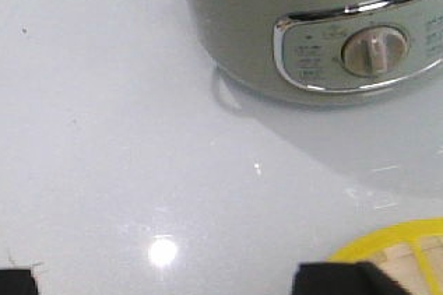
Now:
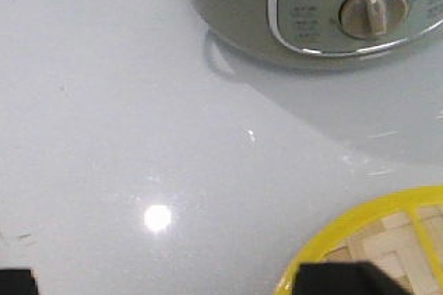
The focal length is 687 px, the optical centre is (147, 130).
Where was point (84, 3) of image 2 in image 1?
[97, 40]
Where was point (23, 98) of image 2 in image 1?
[36, 131]
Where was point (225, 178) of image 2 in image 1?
[233, 209]
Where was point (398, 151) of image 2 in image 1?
[400, 185]
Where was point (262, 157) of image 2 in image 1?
[268, 189]
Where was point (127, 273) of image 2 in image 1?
out of view
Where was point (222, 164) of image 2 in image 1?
[230, 196]
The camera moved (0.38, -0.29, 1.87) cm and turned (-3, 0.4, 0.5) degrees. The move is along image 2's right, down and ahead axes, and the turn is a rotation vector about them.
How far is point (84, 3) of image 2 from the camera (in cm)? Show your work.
Same point in image 1: (97, 40)
Lens distortion: small
Corrected for the turn = (97, 40) rotated by (3, -0.4, -0.5) degrees = (91, 4)
Parallax in x = 91 − 84 = 7 px, too small to triangulate
Depth by eye ≈ 62.7 cm
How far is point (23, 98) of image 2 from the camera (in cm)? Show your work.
Same point in image 1: (36, 131)
Lens distortion: small
Corrected for the turn = (36, 131) rotated by (3, -0.4, -0.5) degrees = (31, 96)
Parallax in x = 31 − 23 = 8 px, too small to triangulate
Depth by eye ≈ 58.6 cm
